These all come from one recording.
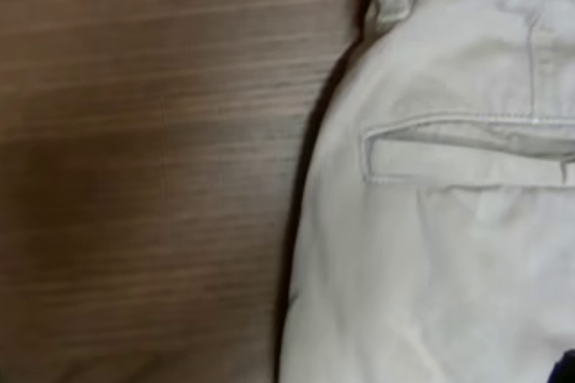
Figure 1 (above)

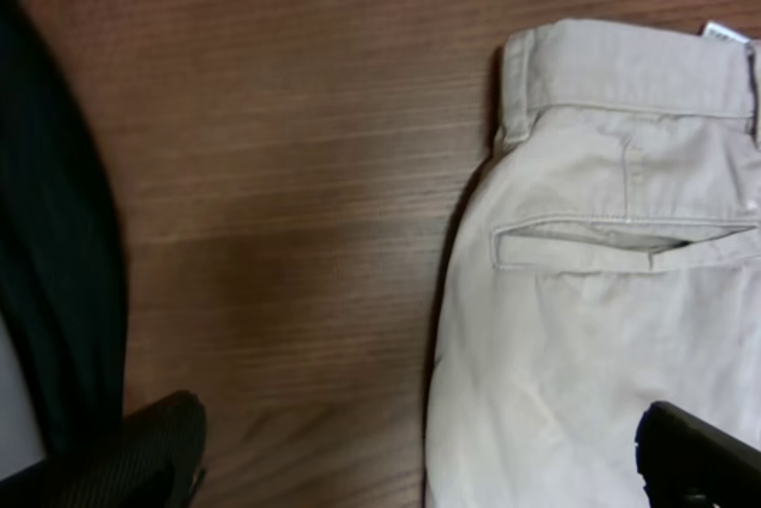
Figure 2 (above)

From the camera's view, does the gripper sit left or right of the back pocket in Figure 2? left
